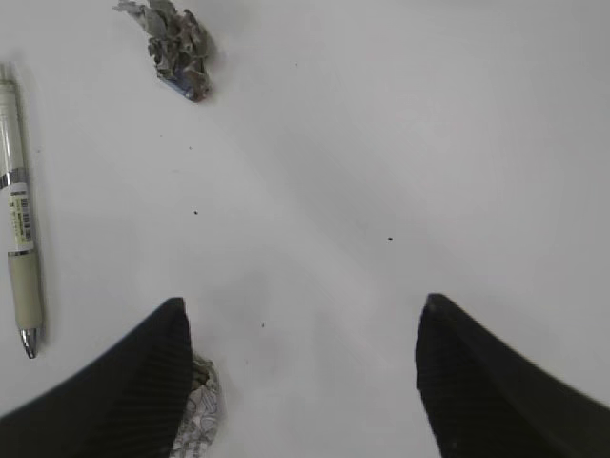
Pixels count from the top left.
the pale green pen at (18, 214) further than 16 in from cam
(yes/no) No
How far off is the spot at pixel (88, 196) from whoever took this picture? Around 0.241 m
